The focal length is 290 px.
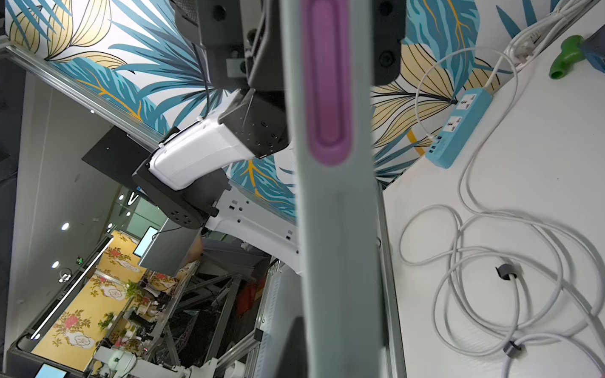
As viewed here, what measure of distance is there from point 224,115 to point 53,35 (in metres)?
0.670

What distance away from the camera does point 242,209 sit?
1.563 ft

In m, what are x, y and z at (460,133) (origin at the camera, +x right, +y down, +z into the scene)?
(0.310, -0.103, 0.541)

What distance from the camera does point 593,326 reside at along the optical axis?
0.271m

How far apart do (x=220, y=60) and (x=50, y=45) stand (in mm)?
786

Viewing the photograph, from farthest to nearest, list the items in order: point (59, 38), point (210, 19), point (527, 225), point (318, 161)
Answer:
1. point (59, 38)
2. point (527, 225)
3. point (210, 19)
4. point (318, 161)

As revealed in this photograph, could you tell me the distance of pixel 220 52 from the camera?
17.6 centimetres

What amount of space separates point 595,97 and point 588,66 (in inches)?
2.52

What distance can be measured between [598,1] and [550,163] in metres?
0.315

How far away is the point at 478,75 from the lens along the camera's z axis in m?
0.590

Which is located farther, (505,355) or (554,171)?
(554,171)

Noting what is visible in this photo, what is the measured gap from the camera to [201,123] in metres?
0.348

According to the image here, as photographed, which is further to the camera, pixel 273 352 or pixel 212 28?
pixel 273 352

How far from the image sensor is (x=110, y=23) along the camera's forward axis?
2.074 ft

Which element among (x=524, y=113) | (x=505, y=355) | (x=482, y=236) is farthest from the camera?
(x=524, y=113)

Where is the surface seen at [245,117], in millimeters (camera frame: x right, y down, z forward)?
(-55, -66, 278)

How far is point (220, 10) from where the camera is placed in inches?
5.99

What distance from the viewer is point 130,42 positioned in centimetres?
65.3

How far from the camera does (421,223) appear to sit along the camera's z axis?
548 mm

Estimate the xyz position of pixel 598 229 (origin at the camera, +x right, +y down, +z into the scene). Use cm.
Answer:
(32.6, 4.1, 30.3)

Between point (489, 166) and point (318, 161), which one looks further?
point (489, 166)

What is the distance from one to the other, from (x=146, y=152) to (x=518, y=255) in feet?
3.155

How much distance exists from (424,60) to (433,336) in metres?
0.492
